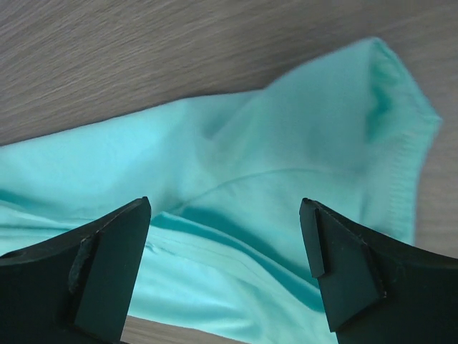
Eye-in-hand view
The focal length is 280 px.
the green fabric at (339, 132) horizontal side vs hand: right
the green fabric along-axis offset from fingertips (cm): 5
